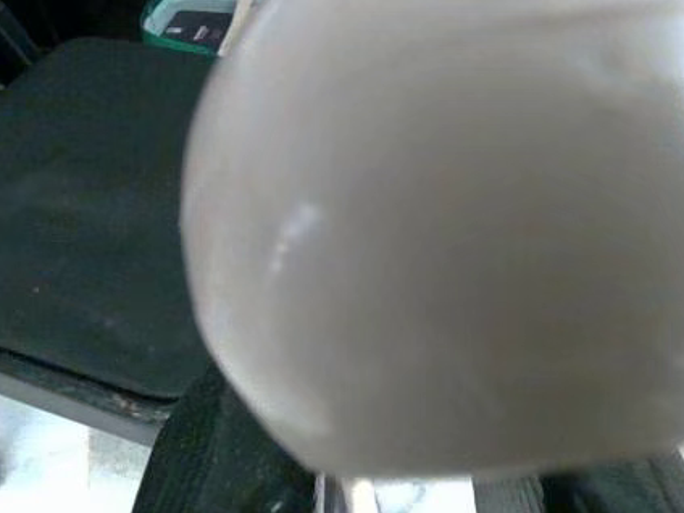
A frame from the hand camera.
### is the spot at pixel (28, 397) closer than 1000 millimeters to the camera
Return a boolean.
true

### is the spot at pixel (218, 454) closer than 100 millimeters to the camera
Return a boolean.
true

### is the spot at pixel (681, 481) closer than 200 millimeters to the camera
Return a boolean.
true

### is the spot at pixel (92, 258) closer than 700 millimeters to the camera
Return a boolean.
true

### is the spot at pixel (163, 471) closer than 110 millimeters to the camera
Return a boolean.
true

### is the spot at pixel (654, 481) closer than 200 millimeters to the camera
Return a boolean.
true

